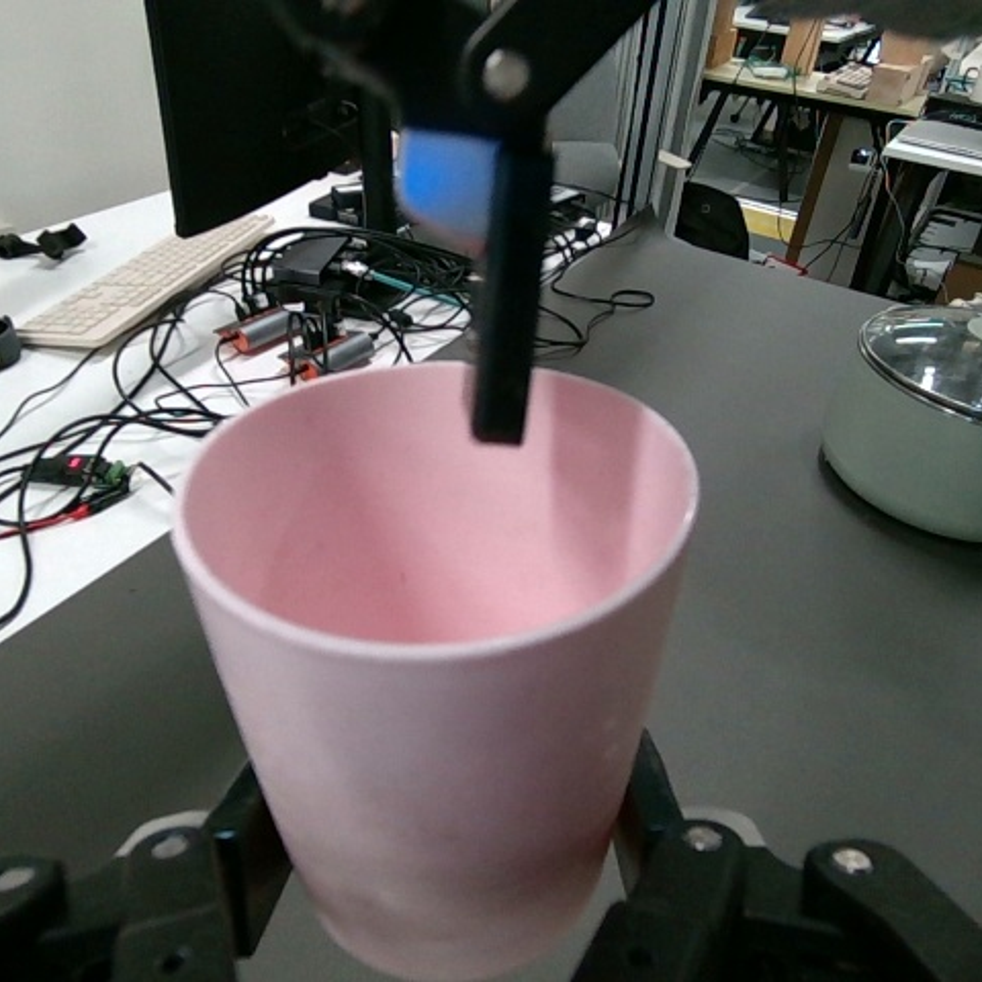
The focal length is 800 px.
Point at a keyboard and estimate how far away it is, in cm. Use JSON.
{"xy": [115, 305], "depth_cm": 96.7}
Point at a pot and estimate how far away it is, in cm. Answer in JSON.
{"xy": [919, 397], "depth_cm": 68.0}
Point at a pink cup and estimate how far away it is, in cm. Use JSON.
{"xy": [432, 604], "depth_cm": 16.1}
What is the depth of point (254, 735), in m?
0.103
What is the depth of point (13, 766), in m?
0.500
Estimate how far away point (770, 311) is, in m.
1.119
